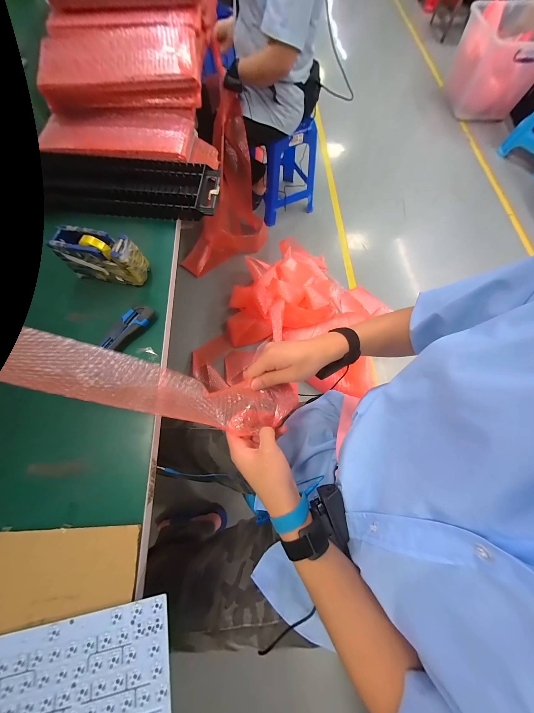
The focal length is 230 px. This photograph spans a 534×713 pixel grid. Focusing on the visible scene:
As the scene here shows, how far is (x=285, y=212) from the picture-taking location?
1.397 metres

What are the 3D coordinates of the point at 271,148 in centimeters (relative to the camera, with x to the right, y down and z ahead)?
(2.0, -100.5, 111.4)

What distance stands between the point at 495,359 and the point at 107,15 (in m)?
1.043

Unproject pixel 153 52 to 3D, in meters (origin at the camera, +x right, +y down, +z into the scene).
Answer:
(-0.261, -0.701, 0.533)

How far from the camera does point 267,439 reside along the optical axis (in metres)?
0.327

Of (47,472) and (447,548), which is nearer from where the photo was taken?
(447,548)

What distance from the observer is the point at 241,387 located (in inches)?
14.32

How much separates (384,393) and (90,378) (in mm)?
418

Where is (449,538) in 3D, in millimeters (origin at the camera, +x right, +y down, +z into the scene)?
(145, 145, 184)

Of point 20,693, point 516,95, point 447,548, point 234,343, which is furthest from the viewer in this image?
point 516,95

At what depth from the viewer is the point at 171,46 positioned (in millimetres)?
530

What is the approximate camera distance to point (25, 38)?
0.734m

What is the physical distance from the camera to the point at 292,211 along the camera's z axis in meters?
1.409

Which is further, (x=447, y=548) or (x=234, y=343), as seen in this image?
(x=234, y=343)

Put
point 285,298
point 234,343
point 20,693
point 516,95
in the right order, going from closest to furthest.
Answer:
point 20,693 → point 285,298 → point 234,343 → point 516,95

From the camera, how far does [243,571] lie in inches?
15.42

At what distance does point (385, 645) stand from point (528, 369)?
322 millimetres

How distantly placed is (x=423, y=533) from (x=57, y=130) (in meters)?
1.011

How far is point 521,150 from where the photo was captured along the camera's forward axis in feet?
4.941

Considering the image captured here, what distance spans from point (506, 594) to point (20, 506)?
53.4 cm

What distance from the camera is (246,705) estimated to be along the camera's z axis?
933 mm

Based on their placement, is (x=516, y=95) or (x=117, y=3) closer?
(x=117, y=3)

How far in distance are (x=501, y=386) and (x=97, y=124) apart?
926mm
